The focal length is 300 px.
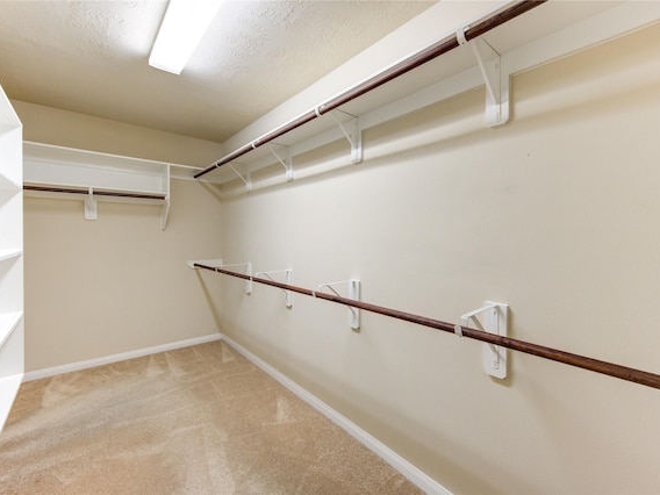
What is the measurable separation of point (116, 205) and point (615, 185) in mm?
3666

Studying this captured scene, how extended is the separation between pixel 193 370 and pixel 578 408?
2.84 m

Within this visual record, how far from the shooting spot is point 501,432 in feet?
3.97

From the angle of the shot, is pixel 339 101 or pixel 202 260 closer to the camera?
pixel 339 101

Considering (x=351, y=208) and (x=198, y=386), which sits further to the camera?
(x=198, y=386)

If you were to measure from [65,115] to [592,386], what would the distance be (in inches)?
158

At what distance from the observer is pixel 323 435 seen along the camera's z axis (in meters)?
1.89

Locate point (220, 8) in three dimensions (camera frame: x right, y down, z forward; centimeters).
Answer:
(-53, -115, 148)

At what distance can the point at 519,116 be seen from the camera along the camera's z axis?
3.75 feet

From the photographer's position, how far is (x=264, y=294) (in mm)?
2810

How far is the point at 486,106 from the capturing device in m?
1.22

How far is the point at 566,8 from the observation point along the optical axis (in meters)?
0.93

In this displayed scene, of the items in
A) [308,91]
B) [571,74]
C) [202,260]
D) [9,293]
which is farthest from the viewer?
[202,260]

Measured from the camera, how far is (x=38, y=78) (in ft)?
7.13

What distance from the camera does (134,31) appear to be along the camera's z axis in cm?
165

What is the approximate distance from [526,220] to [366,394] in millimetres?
1311

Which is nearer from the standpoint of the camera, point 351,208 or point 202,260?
point 351,208

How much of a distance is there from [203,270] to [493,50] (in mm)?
3319

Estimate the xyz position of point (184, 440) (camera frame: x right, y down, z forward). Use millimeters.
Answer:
(-882, 1174, 1870)

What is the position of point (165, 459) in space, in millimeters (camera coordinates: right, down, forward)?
(-915, 1184, 1725)

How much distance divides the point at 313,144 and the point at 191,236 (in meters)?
2.04

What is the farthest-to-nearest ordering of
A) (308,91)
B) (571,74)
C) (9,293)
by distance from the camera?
1. (308,91)
2. (9,293)
3. (571,74)

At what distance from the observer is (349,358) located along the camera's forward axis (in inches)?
75.5
